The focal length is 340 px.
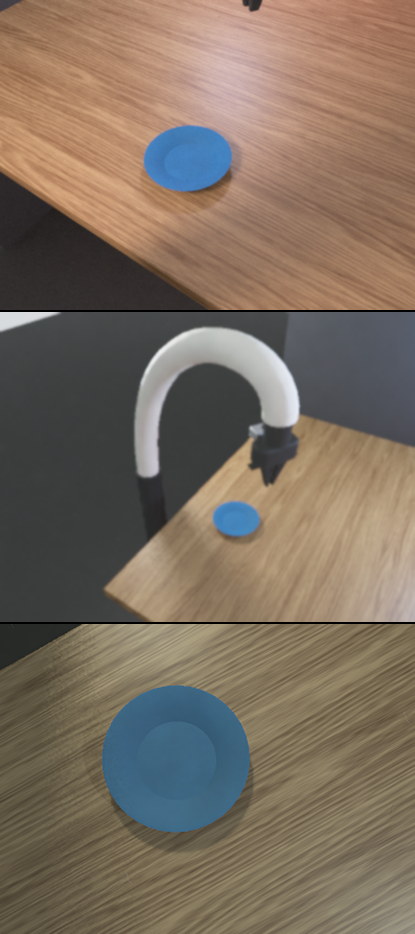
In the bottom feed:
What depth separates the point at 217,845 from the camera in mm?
334

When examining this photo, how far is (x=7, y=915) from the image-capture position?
321 millimetres

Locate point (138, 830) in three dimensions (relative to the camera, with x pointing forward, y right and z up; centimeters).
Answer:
(33.4, -6.9, -5.1)

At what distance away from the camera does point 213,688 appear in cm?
35.3

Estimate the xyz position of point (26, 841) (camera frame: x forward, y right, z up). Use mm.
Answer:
(330, -181, -63)

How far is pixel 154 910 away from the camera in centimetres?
32.5

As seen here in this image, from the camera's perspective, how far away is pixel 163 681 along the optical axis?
1.158ft

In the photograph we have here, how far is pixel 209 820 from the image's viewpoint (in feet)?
1.048

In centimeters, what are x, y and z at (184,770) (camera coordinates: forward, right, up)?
(33.8, -2.3, 0.8)

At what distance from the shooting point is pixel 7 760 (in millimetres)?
340

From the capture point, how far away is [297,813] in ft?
1.114

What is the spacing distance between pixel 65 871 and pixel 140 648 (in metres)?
0.238

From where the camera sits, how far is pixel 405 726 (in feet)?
1.157
